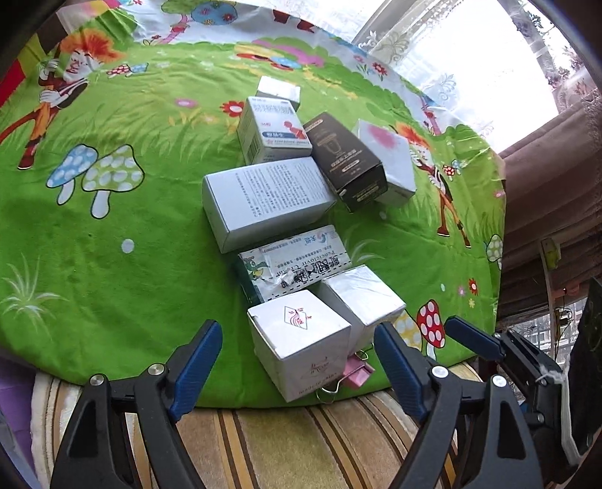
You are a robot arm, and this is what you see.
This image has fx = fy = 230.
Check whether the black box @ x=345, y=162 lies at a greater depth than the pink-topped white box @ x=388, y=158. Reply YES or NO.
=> NO.
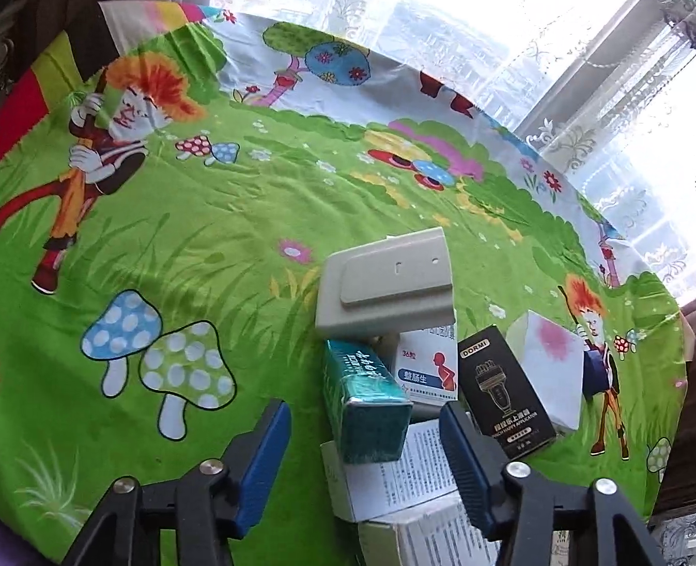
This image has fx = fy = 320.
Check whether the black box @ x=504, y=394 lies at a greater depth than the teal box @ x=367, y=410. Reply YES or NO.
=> YES.
